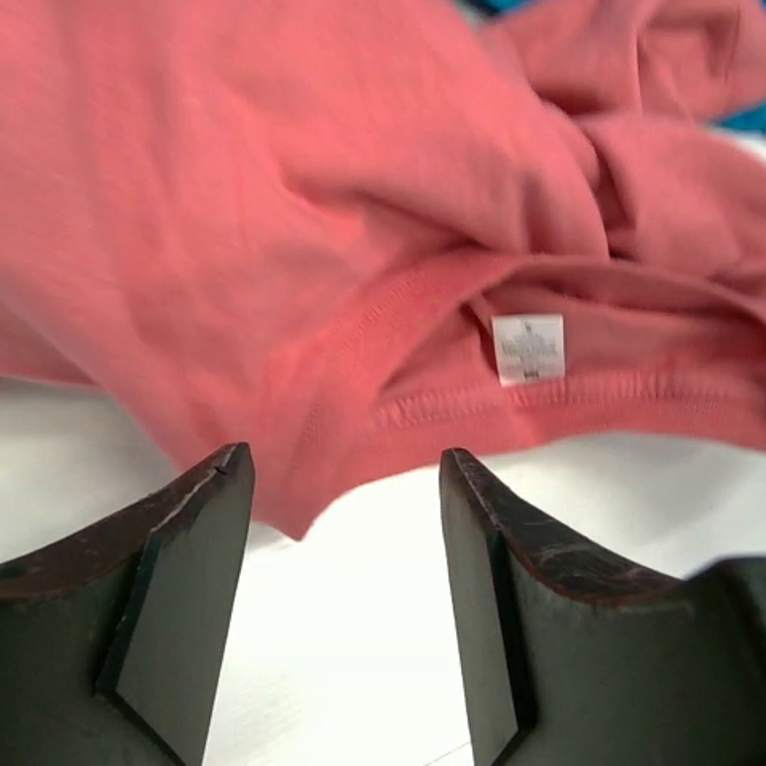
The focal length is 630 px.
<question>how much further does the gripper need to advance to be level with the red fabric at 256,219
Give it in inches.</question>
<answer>2.4</answer>
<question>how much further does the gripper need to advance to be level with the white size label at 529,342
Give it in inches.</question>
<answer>3.1</answer>
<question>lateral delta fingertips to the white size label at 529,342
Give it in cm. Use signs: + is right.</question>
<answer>6.5</answer>
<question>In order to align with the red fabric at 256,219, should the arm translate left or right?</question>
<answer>left</answer>
